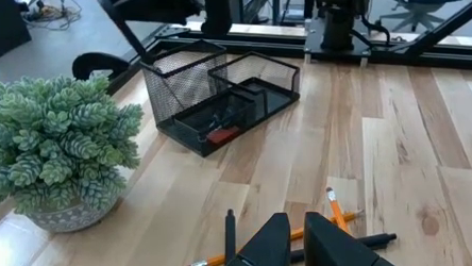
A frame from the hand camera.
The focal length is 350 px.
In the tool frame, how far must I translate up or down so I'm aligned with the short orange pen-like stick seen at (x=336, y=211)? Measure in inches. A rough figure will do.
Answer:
4 inches down.
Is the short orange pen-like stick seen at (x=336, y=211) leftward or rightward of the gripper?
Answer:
Right.
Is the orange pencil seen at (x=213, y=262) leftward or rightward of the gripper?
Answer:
Left.
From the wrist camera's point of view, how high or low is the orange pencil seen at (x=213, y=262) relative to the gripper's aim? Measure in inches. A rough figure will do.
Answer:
5 inches down.
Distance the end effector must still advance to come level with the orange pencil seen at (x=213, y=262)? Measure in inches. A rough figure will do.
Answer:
Roughly 7 inches.
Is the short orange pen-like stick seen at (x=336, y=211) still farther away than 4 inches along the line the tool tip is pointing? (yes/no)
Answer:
Yes.
